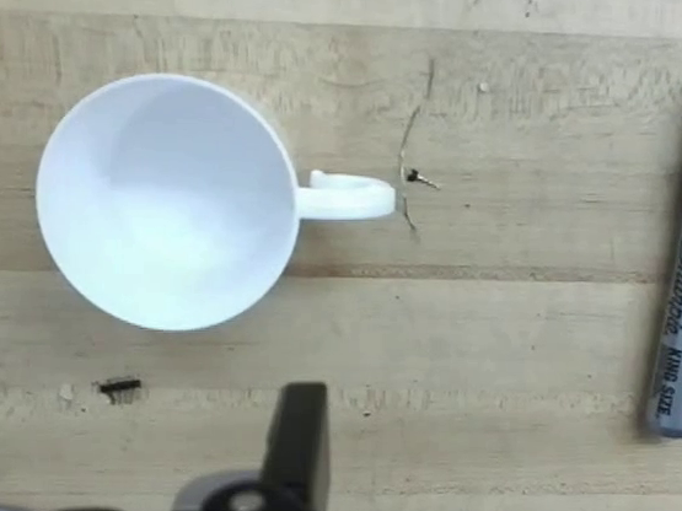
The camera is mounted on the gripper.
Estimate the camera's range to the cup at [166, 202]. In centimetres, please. 33.3 cm.
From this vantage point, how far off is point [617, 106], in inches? 13.3 in.
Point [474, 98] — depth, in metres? 0.336 m.
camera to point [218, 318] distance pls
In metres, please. 0.267 m.
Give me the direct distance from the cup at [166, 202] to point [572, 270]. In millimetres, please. 156 mm.
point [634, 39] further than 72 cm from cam No.
